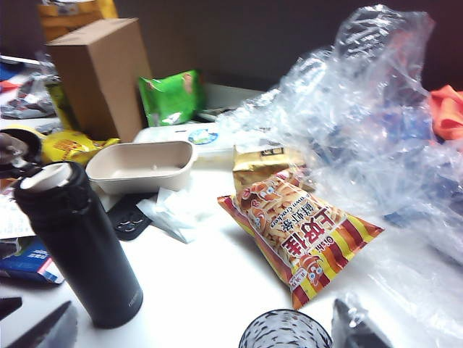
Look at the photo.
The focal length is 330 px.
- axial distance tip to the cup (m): 0.12
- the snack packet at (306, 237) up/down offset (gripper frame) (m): down: 0.19
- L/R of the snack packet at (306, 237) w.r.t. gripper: right
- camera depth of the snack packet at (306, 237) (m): 0.40
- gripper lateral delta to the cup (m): right: 0.05
